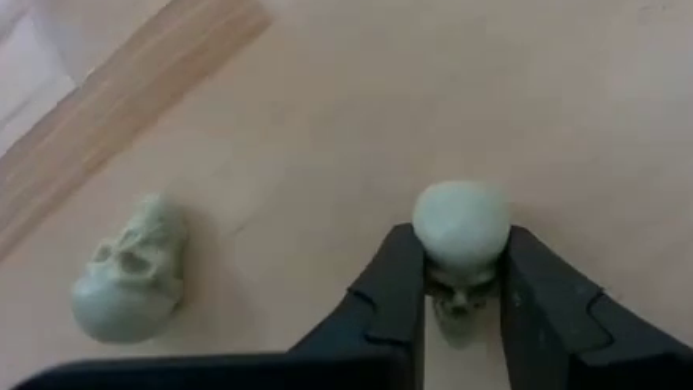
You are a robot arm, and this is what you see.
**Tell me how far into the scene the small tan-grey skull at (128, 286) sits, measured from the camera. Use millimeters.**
About 115 millimetres

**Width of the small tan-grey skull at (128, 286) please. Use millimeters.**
About 24 millimetres

